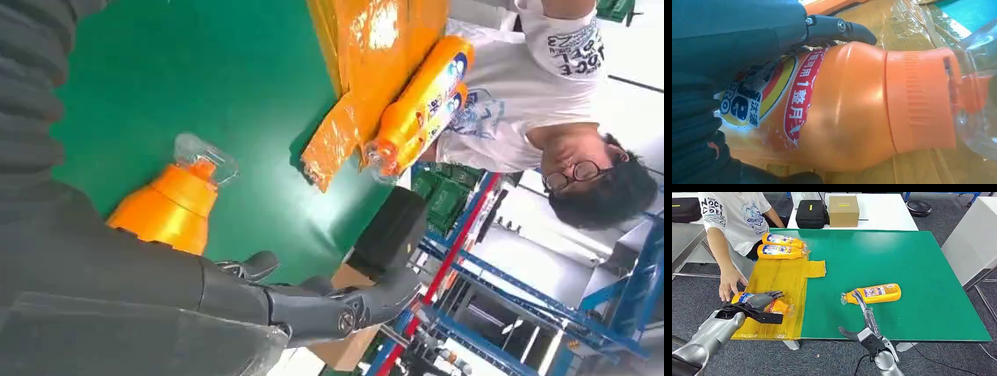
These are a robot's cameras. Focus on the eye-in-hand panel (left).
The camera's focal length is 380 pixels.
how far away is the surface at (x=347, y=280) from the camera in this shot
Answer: approx. 89.7 centimeters
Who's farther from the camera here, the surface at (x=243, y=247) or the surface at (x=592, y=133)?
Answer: the surface at (x=592, y=133)
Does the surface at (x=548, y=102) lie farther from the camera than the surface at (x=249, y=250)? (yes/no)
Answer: yes
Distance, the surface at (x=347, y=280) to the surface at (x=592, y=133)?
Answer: approx. 60.8 centimeters
